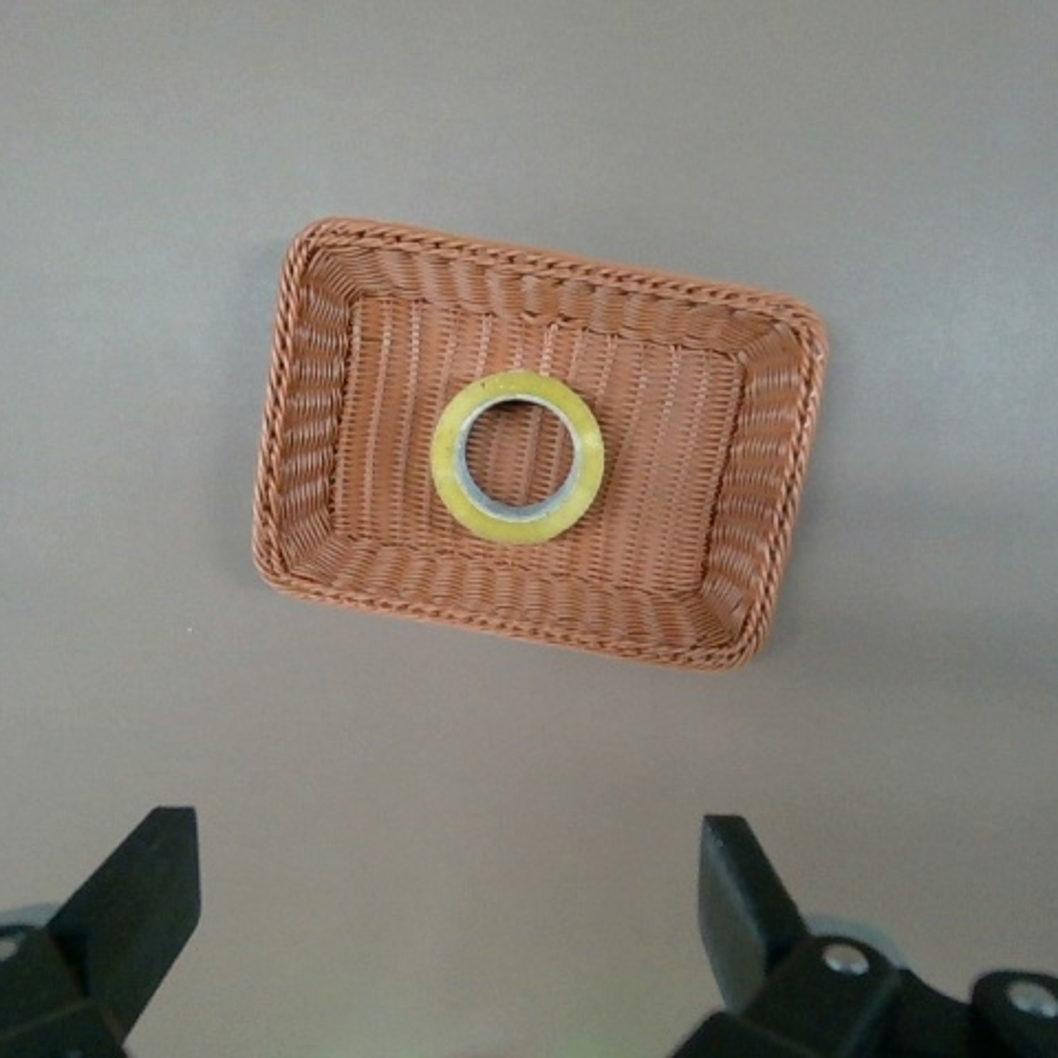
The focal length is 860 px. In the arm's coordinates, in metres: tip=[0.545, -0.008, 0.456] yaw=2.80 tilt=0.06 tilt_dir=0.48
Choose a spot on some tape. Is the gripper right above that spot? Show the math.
Tape: at (490, 519)
Spot straight below the gripper: (517, 545)
Gap right in the picture ≈ -0.018 m
Gap up in the picture ≈ 0.019 m
Picture right, in the arm's axes = (cos(yaw), sin(yaw)) = (cos(2.80), sin(2.80)) = (-0.942, 0.335)
Picture up, in the arm's axes = (-sin(yaw), cos(yaw)) = (-0.335, -0.942)
Move = gap right × picture right + gap up × picture up = -0.018 × (-0.942, 0.335) + 0.019 × (-0.335, -0.942) = (0.011, -0.024) m
Target = tip + move = (0.545, -0.008) + (0.011, -0.024) = (0.556, -0.032) m
Length of the move = √(0.011² + (-0.024)²) = 0.026 m
Lined up (within 0.02 m)? 0.026 ≥ 0.02, so no
